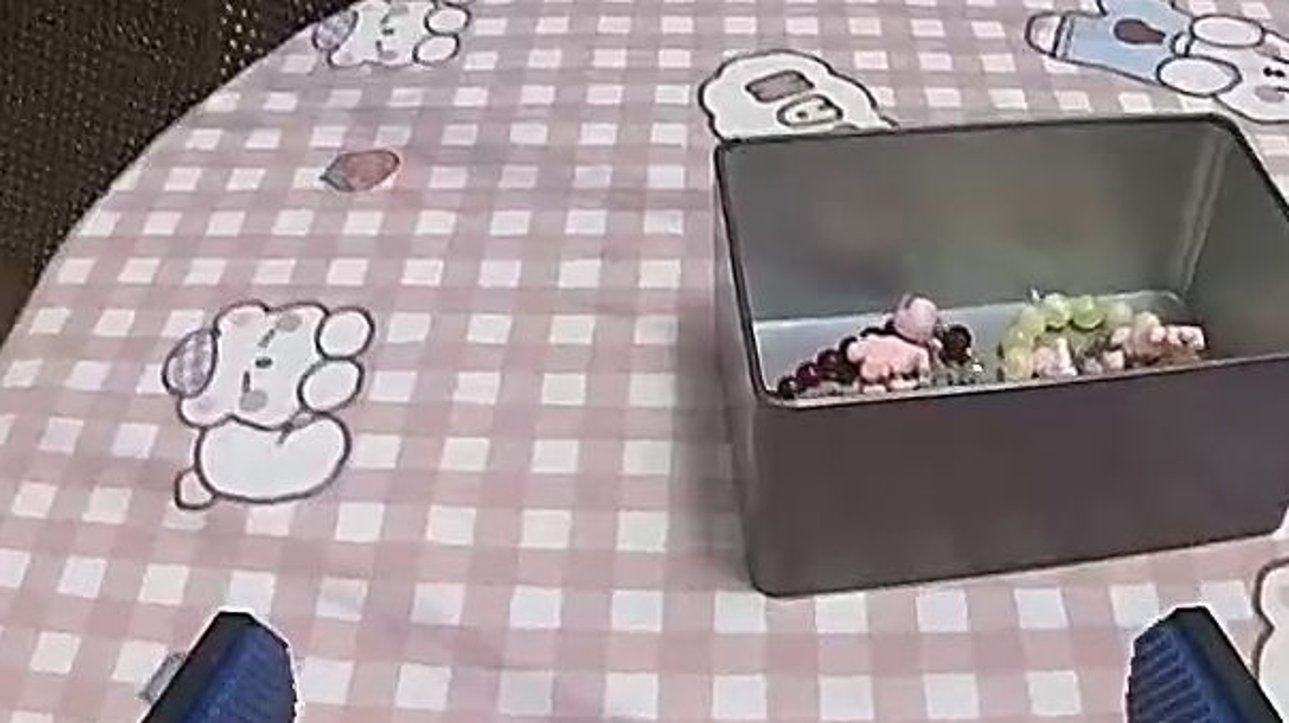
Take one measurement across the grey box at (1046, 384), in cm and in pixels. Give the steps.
Real size ≈ 11.5 cm
Edge pixels: (1023, 125), (1062, 563)
Size in pixels = √((1062 - 1023)² + (563 - 125)²) = 440 px
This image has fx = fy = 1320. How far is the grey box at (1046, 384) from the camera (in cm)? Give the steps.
Depth = focal length × real size / size in pixels = 1320 × 11.5 / 440 = 34.5 cm
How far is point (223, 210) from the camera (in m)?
0.42
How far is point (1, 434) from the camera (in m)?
0.35
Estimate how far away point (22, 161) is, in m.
1.02
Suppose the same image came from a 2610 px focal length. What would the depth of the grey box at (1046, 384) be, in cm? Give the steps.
Depth = focal length × real size / size in pixels = 2610 × 11.5 / 440 = 68.2 cm
